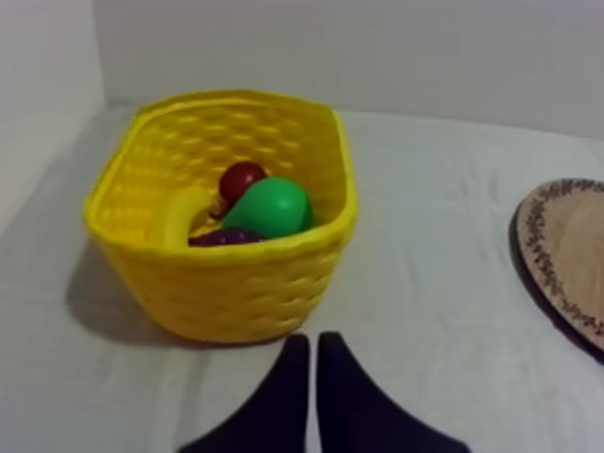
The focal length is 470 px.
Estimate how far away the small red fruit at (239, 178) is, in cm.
46.0
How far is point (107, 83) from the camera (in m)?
0.667
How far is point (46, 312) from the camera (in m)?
0.369
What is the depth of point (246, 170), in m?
0.440
